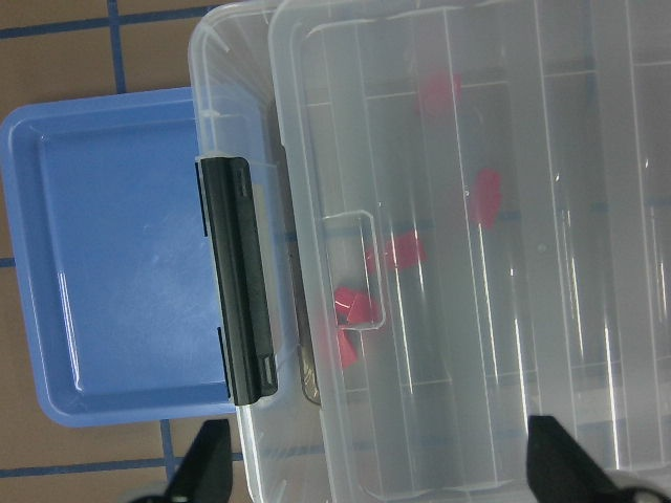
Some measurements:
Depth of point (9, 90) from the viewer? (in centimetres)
about 50 centimetres
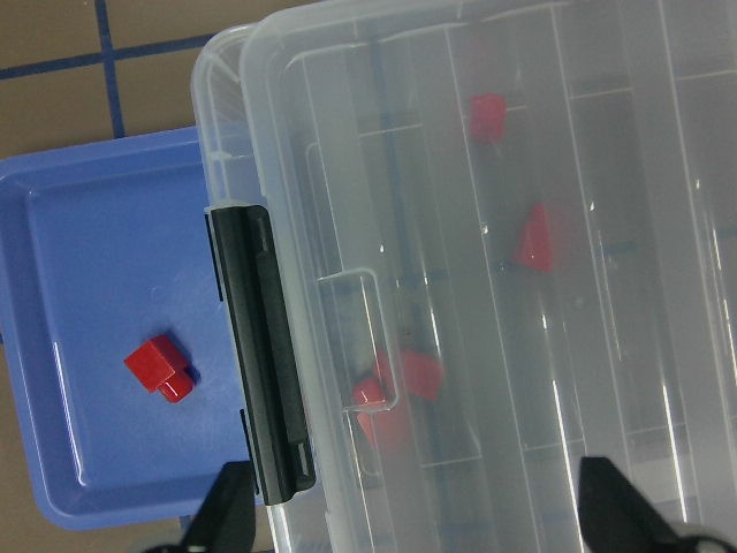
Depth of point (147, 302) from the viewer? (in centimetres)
about 49 centimetres
